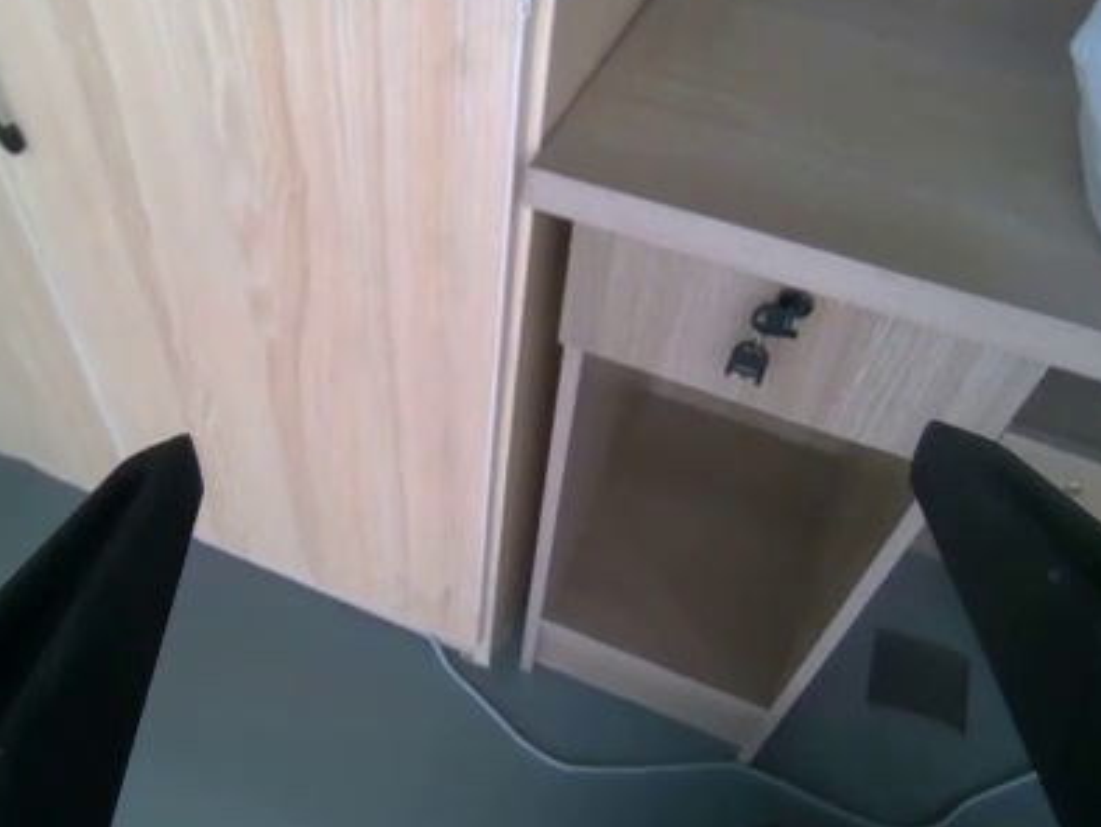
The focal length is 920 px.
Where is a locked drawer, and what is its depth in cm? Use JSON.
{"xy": [797, 356], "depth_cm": 59.1}
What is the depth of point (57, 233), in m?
0.79
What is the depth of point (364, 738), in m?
1.08
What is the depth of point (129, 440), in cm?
99.1
